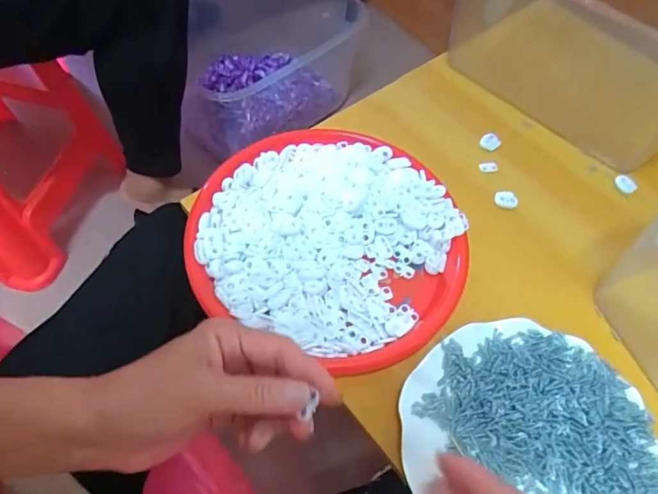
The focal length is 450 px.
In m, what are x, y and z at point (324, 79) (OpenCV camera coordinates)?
(-0.010, -0.420, 1.132)

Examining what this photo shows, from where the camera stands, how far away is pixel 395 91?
50.4 centimetres

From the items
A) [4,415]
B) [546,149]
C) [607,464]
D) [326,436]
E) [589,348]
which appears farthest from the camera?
[326,436]

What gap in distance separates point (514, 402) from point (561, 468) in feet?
0.168

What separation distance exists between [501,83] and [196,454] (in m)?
0.598

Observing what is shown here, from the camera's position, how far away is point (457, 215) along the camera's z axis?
39.9cm

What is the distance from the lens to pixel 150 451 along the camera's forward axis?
0.238 m

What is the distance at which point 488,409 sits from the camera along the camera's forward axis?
337 mm

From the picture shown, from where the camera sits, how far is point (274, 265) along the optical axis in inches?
15.05

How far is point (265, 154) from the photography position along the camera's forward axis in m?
0.424

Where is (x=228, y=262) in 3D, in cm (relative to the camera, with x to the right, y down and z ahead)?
(-8.4, 1.3, 37.9)

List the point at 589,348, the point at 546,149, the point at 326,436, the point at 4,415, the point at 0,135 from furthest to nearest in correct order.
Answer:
the point at 0,135 > the point at 326,436 > the point at 546,149 > the point at 589,348 > the point at 4,415

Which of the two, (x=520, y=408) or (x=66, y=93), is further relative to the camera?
(x=66, y=93)

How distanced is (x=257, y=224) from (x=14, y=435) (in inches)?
8.55

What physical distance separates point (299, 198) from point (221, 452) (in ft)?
1.097

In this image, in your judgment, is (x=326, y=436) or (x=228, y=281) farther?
(x=326, y=436)

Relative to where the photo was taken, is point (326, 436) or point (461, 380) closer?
point (461, 380)

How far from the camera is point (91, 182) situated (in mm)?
1180

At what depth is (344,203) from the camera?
1.293ft

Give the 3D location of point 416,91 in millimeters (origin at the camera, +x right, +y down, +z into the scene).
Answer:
(98, -173, 506)

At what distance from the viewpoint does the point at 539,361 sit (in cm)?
35.0

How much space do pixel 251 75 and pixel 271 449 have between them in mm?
772

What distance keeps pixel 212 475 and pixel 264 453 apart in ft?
0.922
